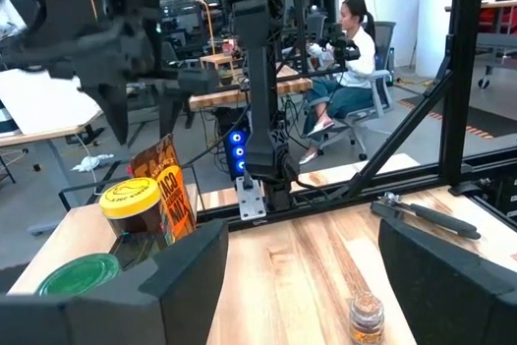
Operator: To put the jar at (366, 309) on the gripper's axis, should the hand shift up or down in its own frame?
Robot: down
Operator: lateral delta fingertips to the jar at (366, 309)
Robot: right: 9.0 centimeters
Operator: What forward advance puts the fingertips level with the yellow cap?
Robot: 14.5 centimeters
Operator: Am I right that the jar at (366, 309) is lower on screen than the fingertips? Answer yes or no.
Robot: yes
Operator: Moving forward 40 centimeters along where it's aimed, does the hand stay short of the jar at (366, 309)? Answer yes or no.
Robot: no
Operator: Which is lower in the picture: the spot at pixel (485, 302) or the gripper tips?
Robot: the spot at pixel (485, 302)
